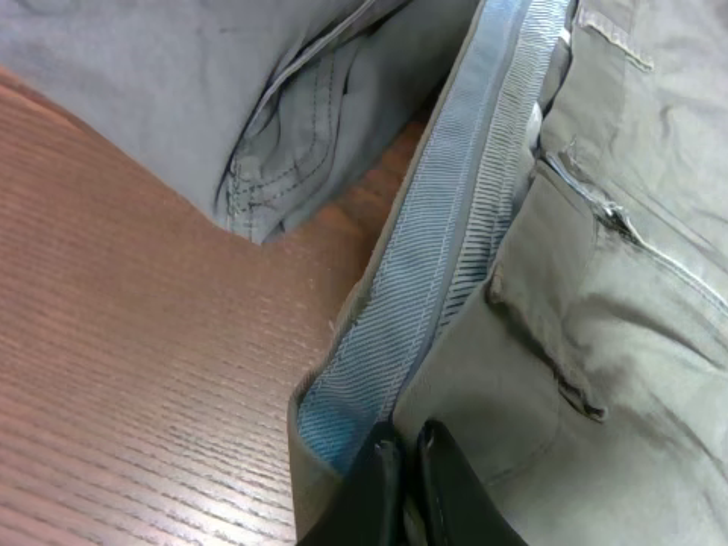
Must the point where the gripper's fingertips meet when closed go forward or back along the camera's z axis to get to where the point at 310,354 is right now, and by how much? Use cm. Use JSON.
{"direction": "forward", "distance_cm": 12.5}

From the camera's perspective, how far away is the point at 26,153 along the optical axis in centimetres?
22.6

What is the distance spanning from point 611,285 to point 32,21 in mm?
268

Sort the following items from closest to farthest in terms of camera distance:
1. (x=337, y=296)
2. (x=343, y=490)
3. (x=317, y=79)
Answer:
(x=343, y=490), (x=317, y=79), (x=337, y=296)

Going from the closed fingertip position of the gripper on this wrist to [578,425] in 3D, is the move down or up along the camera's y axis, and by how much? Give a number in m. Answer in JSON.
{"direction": "down", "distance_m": 0.037}

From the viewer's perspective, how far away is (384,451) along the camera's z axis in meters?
0.077

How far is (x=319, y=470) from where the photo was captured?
102mm

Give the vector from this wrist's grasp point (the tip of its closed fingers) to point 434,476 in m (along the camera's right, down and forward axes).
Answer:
(0.002, -0.005, -0.026)

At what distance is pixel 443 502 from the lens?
0.062 m

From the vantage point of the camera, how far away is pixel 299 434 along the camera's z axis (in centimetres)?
10.4

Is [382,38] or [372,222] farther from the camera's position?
[372,222]

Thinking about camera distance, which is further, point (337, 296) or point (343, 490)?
point (337, 296)

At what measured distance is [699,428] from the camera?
22.1 cm

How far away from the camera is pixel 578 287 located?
0.754 feet

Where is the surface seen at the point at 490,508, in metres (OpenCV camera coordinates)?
(0.016, 0.029, 0.060)

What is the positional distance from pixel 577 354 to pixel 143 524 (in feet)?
0.658

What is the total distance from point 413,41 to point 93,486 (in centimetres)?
22.8

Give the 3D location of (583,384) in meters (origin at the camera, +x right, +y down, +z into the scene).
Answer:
(0.103, 0.052, 0.222)

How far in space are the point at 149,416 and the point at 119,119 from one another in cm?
12.0

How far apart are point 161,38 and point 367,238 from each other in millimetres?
111

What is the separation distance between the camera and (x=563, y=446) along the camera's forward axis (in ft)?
0.710

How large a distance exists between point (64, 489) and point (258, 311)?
0.334 ft

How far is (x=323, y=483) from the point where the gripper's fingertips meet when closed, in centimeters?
2.0

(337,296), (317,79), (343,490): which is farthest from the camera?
(337,296)

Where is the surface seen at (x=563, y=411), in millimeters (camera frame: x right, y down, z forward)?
(92, 64, 220)

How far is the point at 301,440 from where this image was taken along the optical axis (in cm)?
10.3
